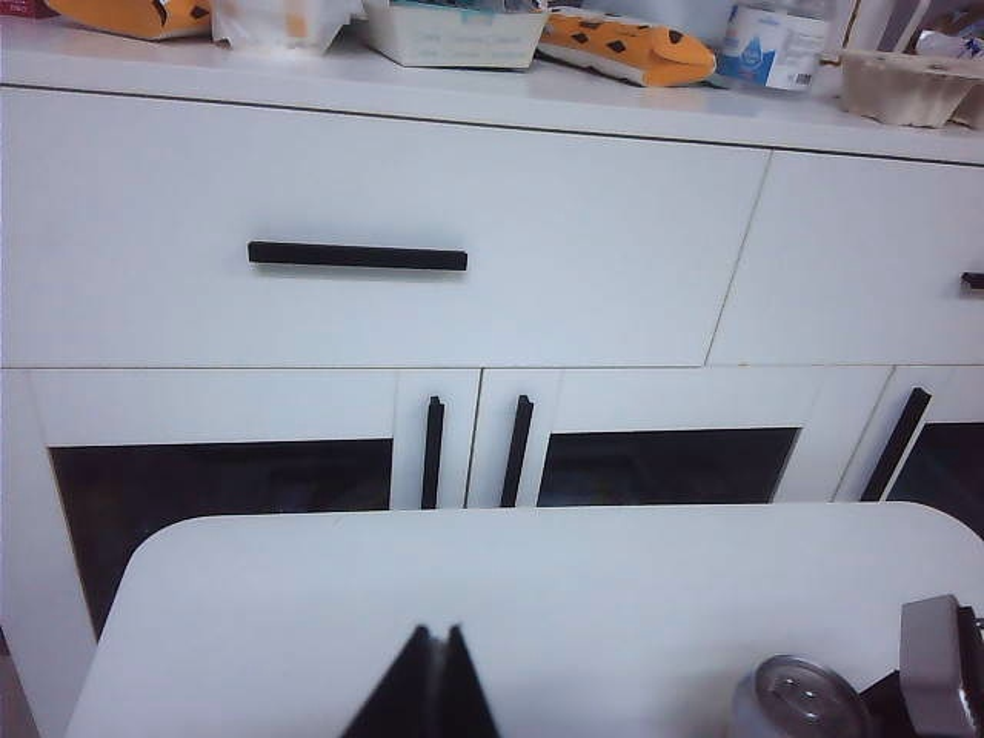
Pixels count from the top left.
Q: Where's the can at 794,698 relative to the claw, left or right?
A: I'm going with right.
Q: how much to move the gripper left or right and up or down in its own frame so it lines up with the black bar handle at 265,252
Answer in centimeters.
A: You'd move 15.6 centimeters left and 7.9 centimeters down.
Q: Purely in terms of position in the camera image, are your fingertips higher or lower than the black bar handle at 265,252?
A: In the camera image, the fingertips appear lower than the black bar handle at 265,252.
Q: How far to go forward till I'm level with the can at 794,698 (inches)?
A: 6.3 inches from the fingertips.
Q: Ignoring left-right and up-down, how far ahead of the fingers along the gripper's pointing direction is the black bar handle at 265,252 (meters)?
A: Approximately 0.384 meters.
